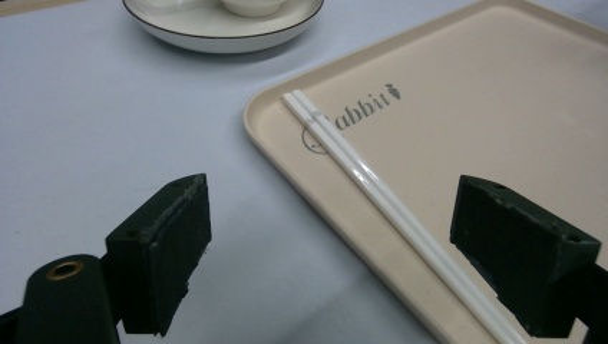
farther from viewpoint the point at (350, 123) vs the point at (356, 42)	the point at (356, 42)
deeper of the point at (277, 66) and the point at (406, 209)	the point at (277, 66)
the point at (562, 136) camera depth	23.5 cm
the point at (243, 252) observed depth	16.6 cm
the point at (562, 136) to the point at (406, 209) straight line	15.3 cm
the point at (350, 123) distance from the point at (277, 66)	9.2 cm
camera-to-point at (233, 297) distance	15.2 cm
